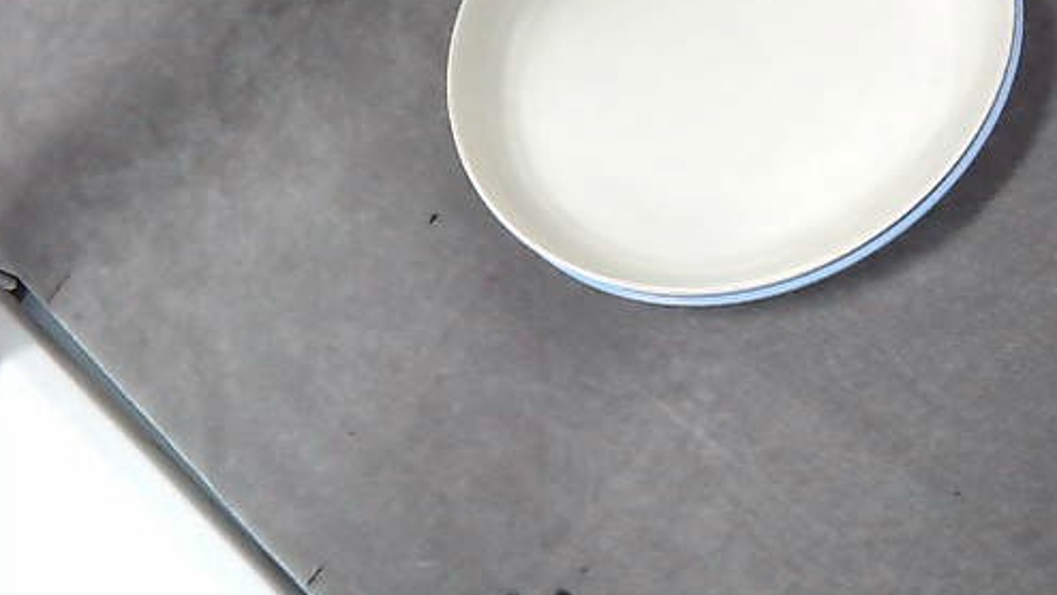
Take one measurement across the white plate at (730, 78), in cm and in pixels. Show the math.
Actual size ≈ 20.8 cm
Opposite edges: (448, 95), (1006, 95)
Size in pixels = 1006 - 448 = 558 px
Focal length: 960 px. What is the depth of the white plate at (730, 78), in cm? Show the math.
Depth = focal length · actual size / size in pixels = 960 · 20.8 / 558 = 35.8 cm
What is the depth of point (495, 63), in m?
0.411
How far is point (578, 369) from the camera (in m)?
0.371
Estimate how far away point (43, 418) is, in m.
0.461
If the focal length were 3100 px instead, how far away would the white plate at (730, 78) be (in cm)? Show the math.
Depth = focal length · actual size / size in pixels = 3100 · 20.8 / 558 = 115.6 cm
